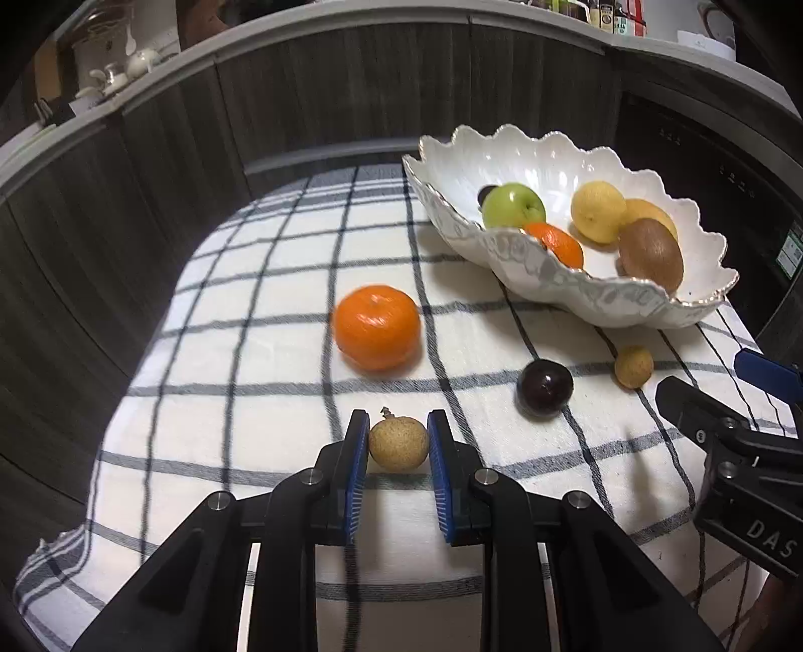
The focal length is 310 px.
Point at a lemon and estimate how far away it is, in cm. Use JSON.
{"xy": [597, 204], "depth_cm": 19.3}
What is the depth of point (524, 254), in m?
0.132
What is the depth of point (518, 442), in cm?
13.7
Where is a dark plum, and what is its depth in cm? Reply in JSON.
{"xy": [545, 385], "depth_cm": 13.4}
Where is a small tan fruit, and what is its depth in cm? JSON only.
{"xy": [397, 440], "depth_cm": 10.7}
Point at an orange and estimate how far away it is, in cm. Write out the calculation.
Position in the image: (375, 322)
Endpoints: (333, 333), (419, 322)
Span in the image = sqrt((419 - 333)^2 + (333 - 322)^2) = 87 px
Actual span: about 4.4 cm
Depth = focal length * actual span / span in the image = 310 * 4.4 / 87 = 15.7 cm
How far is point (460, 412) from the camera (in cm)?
15.1
